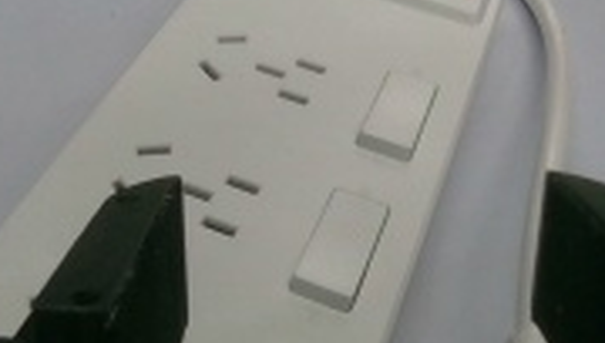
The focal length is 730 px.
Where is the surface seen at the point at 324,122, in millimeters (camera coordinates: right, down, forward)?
(5, -12, 184)

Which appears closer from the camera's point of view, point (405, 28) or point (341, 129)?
point (341, 129)

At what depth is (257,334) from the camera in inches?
5.75

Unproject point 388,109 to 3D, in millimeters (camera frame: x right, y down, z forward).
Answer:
(22, -16, 186)

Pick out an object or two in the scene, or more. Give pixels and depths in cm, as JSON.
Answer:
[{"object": "strip", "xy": [277, 173], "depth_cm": 17.3}]

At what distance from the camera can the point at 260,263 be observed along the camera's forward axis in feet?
0.513

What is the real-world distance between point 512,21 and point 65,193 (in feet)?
0.543

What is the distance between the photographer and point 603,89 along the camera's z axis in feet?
0.782

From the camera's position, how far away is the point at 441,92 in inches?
7.68

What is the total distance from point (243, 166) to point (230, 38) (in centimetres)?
4.5

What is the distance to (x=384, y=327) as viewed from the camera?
0.150 m

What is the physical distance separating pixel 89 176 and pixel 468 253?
3.89 inches

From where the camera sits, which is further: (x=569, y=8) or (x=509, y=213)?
(x=569, y=8)

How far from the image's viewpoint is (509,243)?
7.73 inches

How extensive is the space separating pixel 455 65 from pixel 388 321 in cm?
8.2

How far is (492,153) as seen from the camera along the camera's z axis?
0.217m

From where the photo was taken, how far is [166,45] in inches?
7.79

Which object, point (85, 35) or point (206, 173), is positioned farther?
point (85, 35)
